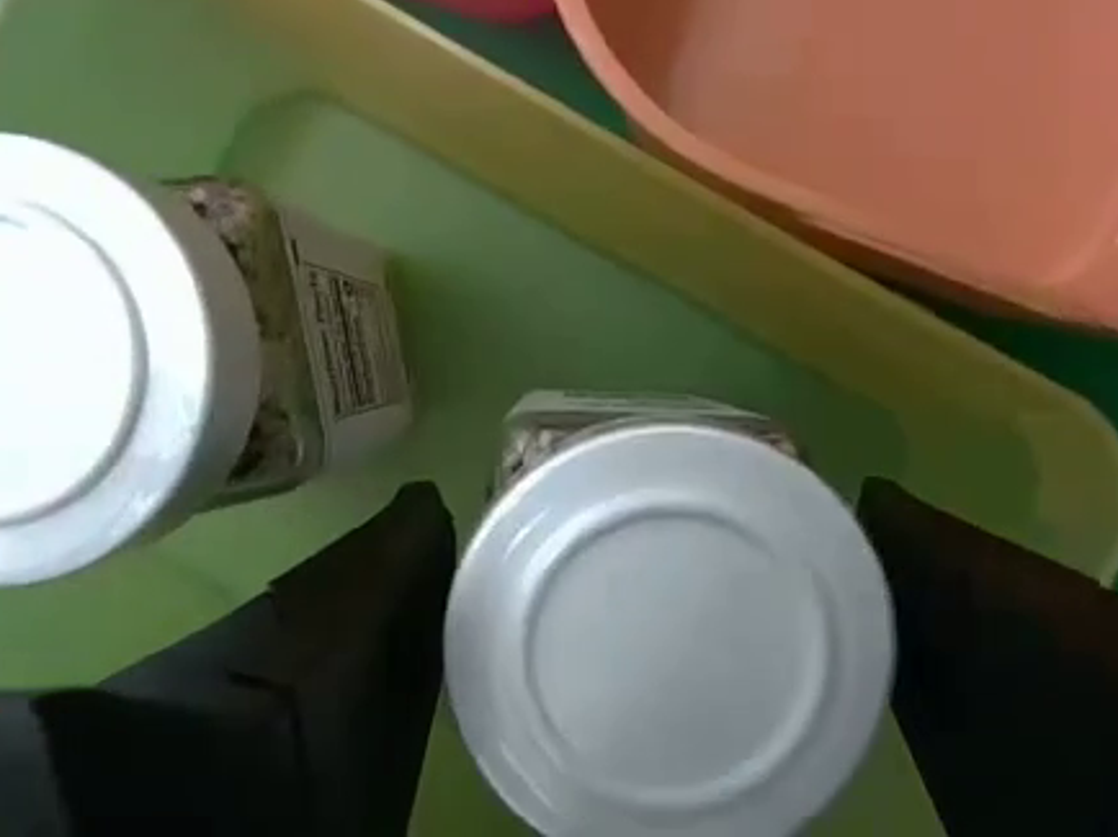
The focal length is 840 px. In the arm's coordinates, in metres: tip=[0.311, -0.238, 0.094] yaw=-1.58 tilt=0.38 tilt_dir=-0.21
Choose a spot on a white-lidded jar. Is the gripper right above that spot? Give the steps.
White-lidded jar: at (668, 639)
Where the gripper would land: (649, 526)
Offset right in the image ≈ -0.004 m
Offset up in the image ≈ -0.006 m
Image right, in the arm's axes = (cos(yaw), sin(yaw)) = (cos(-1.58), sin(-1.58)) = (-0.009, -1.000)
Image up, in the arm's axes = (-sin(yaw), cos(yaw)) = (1.000, -0.009)
Move = offset right × image right + offset up × image up = -0.004 × (-0.009, -1.000) + (-0.006) × (1.000, -0.009) = (-0.006, 0.004) m
New position = tip + move = (0.311, -0.238) + (-0.006, 0.004) = (0.305, -0.234) m
Length of the move = √((-0.006)² + 0.004²) = 0.007 m
Lined up (within 0.02 m)? 0.007 < 0.02, so yes
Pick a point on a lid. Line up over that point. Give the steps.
Lid: at (475, 557)
Where the gripper would land: (649, 526)
Offset right in the image ≈ -0.022 m
Offset up in the image ≈ 0.002 m
Image right, in the arm's axes = (cos(yaw), sin(yaw)) = (cos(-1.58), sin(-1.58)) = (-0.009, -1.000)
Image up, in the arm's axes = (-sin(yaw), cos(yaw)) = (1.000, -0.009)
Move = offset right × image right + offset up × image up = -0.022 × (-0.009, -1.000) + 0.002 × (1.000, -0.009) = (0.002, 0.022) m
New position = tip + move = (0.311, -0.238) + (0.002, 0.022) = (0.313, -0.216) m
Length of the move = √(0.002² + 0.022²) = 0.022 m
Already lined up (within 0.02 m)? 0.022 ≥ 0.02, so no
